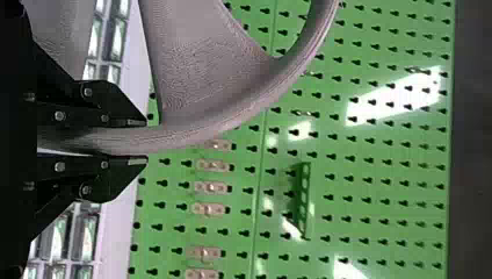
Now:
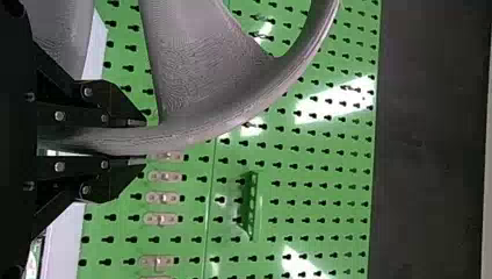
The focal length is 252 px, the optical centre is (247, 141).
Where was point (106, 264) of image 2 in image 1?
[155, 251]
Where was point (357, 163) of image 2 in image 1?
[428, 157]
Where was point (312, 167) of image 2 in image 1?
[373, 161]
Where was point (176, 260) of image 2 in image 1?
[223, 254]
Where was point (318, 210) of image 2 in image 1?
[380, 210]
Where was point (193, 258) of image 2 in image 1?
[240, 253]
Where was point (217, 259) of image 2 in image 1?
[266, 256]
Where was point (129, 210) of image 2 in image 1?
[177, 199]
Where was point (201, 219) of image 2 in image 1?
[249, 211]
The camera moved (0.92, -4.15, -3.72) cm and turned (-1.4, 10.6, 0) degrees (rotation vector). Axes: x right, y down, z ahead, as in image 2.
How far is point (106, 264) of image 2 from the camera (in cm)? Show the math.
Same point in image 1: (155, 251)
Lens distortion: small
Without the rotation = (155, 251) rotated by (1.4, -10.6, 0) degrees = (99, 253)
Shift in y = 253 - 264 = -11 px
Pixels from centre = 253 - 141 = 112 px
Depth = (focal length * move down - pixels from centre * move ahead) / shift = (252 * (-4.15) - 112 * (-3.72)) / (-11) = (-1045.8 - (-416.64)) / (-11) = -629.16 / (-11) = 57.2 cm
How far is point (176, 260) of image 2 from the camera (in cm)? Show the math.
Same point in image 1: (223, 254)
Lens distortion: small
Without the rotation = (223, 254) rotated by (1.4, -10.6, 0) degrees = (175, 251)
Shift in y = 251 - 260 = -9 px, too small to triangulate
Depth by eye ≈ 61.3 cm
